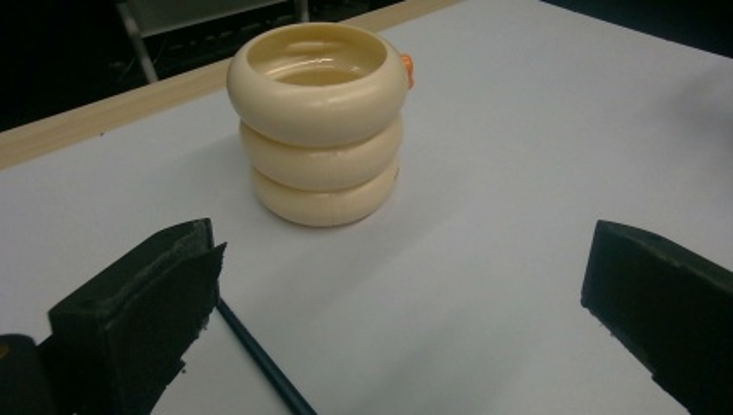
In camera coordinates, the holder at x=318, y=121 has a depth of 0.187 m.
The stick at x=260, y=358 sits 0.191 m from the camera.
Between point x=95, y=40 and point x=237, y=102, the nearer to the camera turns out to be point x=237, y=102.
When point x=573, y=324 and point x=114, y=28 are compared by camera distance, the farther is point x=114, y=28.
